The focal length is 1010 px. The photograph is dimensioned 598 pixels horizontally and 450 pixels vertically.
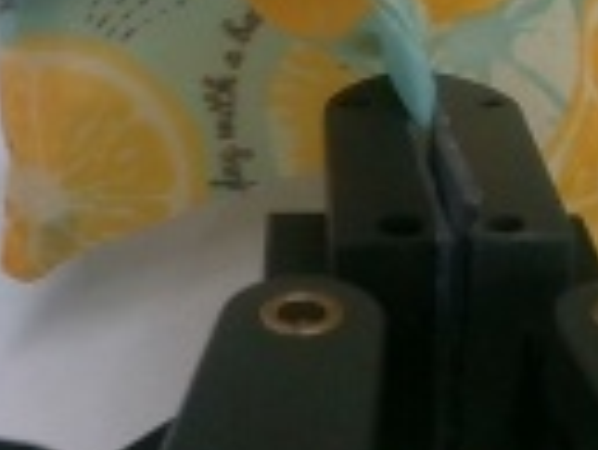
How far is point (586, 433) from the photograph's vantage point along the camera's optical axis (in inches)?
2.81

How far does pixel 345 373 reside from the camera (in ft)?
0.238

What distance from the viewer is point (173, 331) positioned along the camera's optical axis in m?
0.199

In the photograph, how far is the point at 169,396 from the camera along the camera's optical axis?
193 mm

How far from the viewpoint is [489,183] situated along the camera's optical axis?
94 mm

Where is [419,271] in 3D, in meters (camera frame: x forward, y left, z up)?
(0.089, -0.011, -0.004)

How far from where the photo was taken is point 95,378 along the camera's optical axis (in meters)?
0.193

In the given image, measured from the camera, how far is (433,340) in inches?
3.58

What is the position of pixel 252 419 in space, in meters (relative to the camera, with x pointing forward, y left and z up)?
(0.067, 0.003, -0.013)

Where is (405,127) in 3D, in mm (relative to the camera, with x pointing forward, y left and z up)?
(113, -12, 11)

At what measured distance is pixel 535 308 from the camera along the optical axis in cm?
8.7

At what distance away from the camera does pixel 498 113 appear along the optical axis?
114mm
